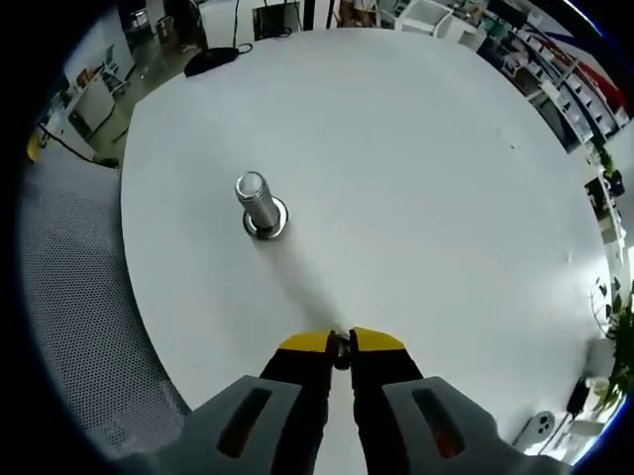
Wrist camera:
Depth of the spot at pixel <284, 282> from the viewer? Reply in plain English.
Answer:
Measured from the camera, the spot at pixel <284, 282> is 6.2 inches away.
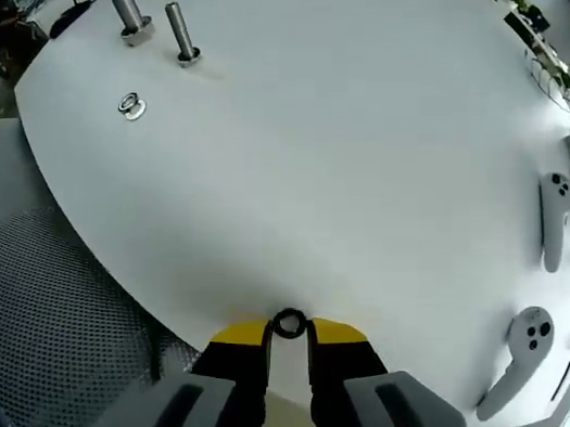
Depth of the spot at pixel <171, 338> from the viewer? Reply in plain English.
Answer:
Measured from the camera, the spot at pixel <171, 338> is 4.6 inches away.
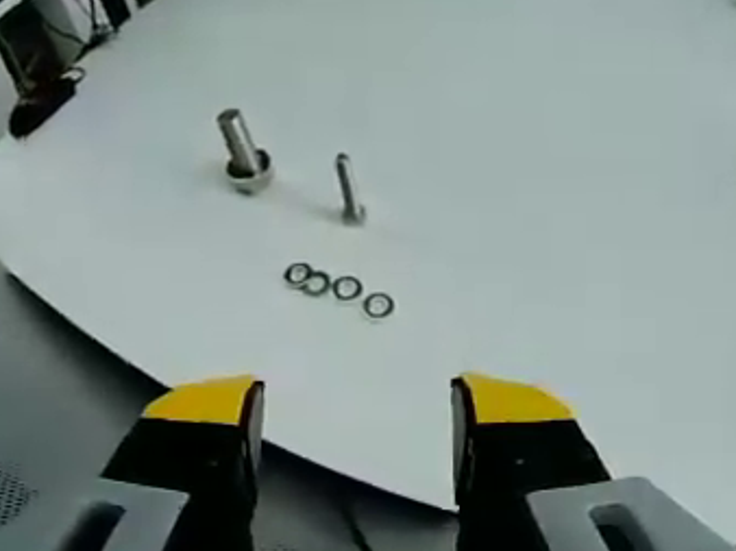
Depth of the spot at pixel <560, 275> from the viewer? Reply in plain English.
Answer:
Measured from the camera, the spot at pixel <560, 275> is 10.9 inches away.
